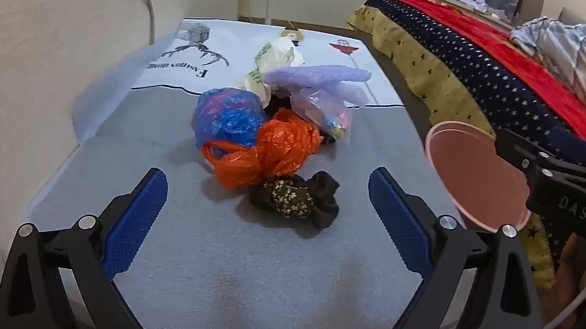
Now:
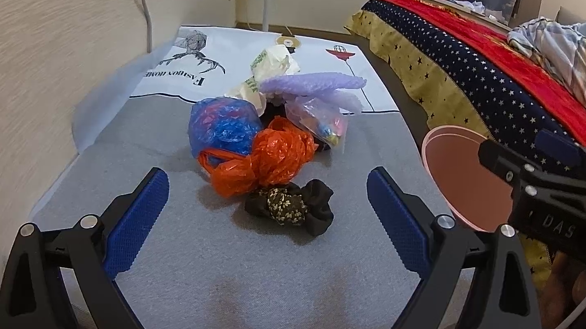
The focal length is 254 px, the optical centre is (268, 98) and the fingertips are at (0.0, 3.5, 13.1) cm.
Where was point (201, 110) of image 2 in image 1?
[207, 101]
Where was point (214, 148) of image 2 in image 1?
[218, 139]
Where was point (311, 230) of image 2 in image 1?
[317, 222]
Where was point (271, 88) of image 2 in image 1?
[276, 79]
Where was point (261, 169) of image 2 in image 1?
[267, 160]
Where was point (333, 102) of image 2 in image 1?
[339, 95]
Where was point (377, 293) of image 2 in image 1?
[382, 287]
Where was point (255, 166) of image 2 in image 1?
[261, 158]
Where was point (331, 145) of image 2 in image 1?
[336, 137]
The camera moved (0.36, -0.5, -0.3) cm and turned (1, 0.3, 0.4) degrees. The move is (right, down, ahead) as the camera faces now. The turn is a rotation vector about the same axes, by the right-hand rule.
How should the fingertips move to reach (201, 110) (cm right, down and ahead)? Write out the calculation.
Match in image 1: (207, 101)
Lens distortion: small
Corrected for the turn = (207, 101) rotated by (-1, -0.3, -0.4) degrees = (206, 106)
Shift in x = 206 - 201 = 5 px, too small to triangulate
Estimated depth ~ 26.6 cm
Right of the camera ~ -7.2 cm
Down from the camera ~ 1.3 cm
Offset = (right, down, depth) - fingertips = (-7.2, 1.3, 26.6) - (0.0, 3.5, 13.1) = (-7.2, -2.2, 13.5) cm
If I closed now, would that point be between the fingertips? no
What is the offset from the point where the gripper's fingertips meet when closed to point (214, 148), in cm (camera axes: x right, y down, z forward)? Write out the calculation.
Match in image 1: (218, 139)
Lens distortion: small
Corrected for the turn = (218, 139) rotated by (-1, -0.3, -0.4) degrees = (217, 144)
Shift in y = 144 - 148 = -4 px, too small to triangulate
Estimated depth ~ 26.9 cm
Right of the camera ~ -5.9 cm
Down from the camera ~ 5.4 cm
Offset = (right, down, depth) - fingertips = (-5.9, 5.4, 26.9) - (0.0, 3.5, 13.1) = (-5.9, 1.9, 13.8) cm
If I closed now, would that point be between the fingertips? no
